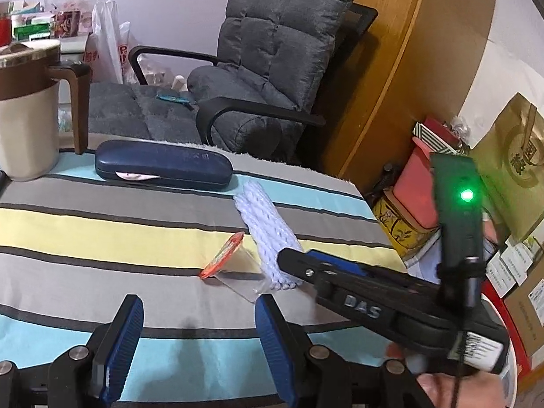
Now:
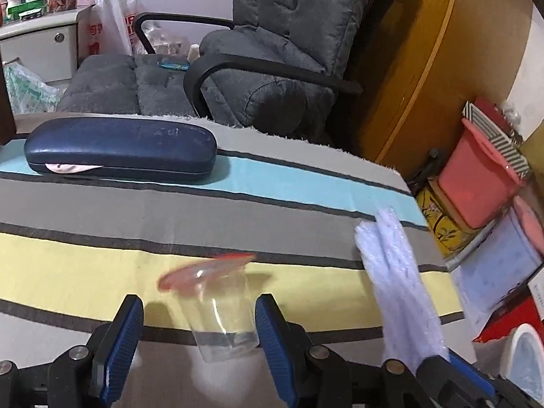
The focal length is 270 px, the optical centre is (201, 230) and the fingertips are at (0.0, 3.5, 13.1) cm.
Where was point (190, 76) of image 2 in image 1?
[203, 114]
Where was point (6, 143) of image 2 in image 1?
[64, 155]
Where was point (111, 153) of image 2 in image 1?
[167, 168]
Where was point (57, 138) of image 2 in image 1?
[123, 154]
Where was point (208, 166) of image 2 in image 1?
[228, 180]
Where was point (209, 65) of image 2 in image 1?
[218, 107]
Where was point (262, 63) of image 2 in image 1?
[252, 105]
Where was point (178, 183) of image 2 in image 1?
[209, 190]
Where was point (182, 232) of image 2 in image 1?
[219, 220]
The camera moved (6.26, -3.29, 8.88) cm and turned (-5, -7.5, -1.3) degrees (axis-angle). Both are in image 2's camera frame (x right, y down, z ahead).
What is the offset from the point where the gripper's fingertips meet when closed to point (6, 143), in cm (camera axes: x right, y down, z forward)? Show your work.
Same point in image 1: (64, 155)
Lens distortion: too large to triangulate
Depth by eye ≈ 16.0 cm
Right of the camera ≈ -15.0 cm
Down from the camera ≈ -6.7 cm
Offset = (right, down, depth) − fingertips = (-15.0, -6.7, 16.0) − (0.0, 3.5, 13.1) = (-15.0, -10.2, 2.9) cm
Would closing now pinch that exact spot? no
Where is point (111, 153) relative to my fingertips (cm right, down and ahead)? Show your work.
Same point in image 1: (167, 168)
Lens distortion: small
With the camera's turn undone = (167, 168) rotated by (5, 7.5, 1.3) degrees = (204, 143)
Disparity in x = 204 − 111 = 93 px
Pixels from centre = 204 − 201 = 3 px
Depth = (focal length × move right − pixels from centre × move ahead) / disparity = (270 × 6.26 − 3 × 8.88) / 93 = (1690.2 − 26.64) / 93 = 1663.56 / 93 = 17.9 cm
Right of the camera ≈ -6.4 cm
Down from the camera ≈ -5.4 cm
Offset = (right, down, depth) − fingertips = (-6.4, -5.4, 17.9) − (0.0, 3.5, 13.1) = (-6.4, -8.9, 4.8) cm
Would closing now pinch that exact spot? no
